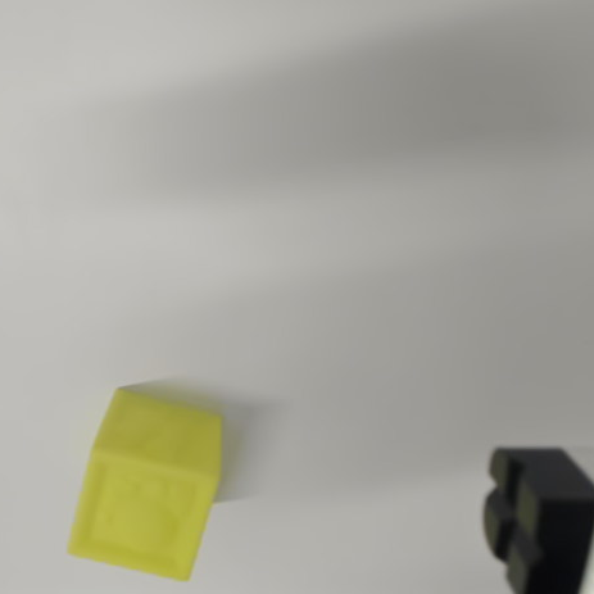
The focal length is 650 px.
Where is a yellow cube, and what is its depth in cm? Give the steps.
Position in the image: (153, 472)
Edge pixels: (128, 568), (172, 403)
Size in pixels = √((172 − 128)² + (568 − 403)²) = 171 px
True size ≈ 7.5 cm
Depth = focal length × true size ÷ size in pixels = 650 × 7.5 ÷ 171 = 28.5 cm
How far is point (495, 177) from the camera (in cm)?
28.5
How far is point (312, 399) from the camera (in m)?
0.319
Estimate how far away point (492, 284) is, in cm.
30.0
